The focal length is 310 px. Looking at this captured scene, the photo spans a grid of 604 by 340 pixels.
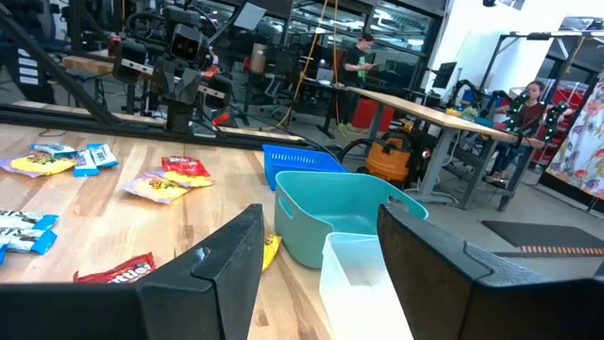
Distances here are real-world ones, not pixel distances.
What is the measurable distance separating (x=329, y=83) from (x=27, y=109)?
3.93 meters

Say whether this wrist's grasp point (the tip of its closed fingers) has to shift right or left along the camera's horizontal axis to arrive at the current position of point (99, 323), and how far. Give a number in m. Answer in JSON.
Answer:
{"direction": "left", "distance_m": 0.033}

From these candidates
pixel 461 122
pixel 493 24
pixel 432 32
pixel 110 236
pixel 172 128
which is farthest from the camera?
pixel 432 32

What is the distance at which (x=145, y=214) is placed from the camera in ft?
1.36

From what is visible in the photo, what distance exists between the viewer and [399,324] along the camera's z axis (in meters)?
0.33

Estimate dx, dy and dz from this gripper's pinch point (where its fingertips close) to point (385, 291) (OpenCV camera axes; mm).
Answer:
(95, 132, 267)

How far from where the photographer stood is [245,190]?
0.56m

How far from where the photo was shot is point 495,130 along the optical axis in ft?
8.36

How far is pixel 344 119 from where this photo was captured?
4708 millimetres

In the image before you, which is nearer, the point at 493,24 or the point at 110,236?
the point at 110,236

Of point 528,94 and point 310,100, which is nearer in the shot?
point 528,94

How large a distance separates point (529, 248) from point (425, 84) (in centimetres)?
288.2

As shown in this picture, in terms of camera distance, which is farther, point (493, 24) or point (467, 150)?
point (493, 24)

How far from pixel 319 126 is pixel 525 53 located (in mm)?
2616

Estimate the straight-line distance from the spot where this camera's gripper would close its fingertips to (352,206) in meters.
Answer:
0.43

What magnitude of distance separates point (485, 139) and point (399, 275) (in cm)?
334.6

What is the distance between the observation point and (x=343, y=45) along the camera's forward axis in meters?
4.37

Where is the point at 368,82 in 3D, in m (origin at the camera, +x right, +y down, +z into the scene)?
(1.025, -1.279, 4.584)

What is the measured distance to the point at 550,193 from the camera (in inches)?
175.75

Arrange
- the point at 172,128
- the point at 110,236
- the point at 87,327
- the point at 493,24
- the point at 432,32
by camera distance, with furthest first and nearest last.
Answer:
the point at 432,32 > the point at 493,24 > the point at 172,128 > the point at 110,236 > the point at 87,327

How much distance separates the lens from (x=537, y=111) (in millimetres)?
2908

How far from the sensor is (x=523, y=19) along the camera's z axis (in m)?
3.64

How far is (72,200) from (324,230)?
338 millimetres

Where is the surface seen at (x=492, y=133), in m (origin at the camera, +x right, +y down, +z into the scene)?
(1.566, -0.283, 2.485)

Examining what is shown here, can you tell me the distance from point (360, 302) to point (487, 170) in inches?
142.91

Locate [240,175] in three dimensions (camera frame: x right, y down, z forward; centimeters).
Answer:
(-11.8, 1.3, 60.9)

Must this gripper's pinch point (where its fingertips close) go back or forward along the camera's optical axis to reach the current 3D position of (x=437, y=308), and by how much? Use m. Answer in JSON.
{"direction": "back", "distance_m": 0.037}
